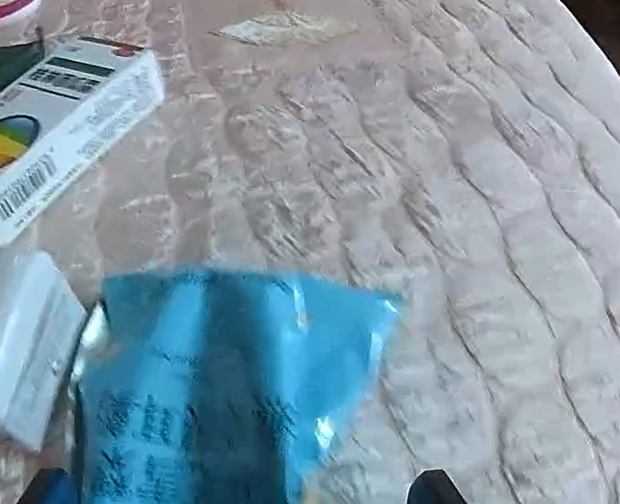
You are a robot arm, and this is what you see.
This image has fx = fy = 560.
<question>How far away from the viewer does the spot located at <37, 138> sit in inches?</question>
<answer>7.2</answer>
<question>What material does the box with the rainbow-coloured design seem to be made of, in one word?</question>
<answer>Cardboard</answer>
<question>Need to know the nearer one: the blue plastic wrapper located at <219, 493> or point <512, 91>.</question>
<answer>blue plastic wrapper located at <219, 493></answer>
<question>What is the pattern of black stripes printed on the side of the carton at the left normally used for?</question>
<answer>Scanning to identify the product</answer>
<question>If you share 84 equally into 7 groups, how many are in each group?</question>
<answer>Twelve in each</answer>
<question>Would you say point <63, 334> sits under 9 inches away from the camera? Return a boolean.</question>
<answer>true</answer>
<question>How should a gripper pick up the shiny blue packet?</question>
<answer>Grip it gently by an edge so that it doesn't tear or get crushed.</answer>
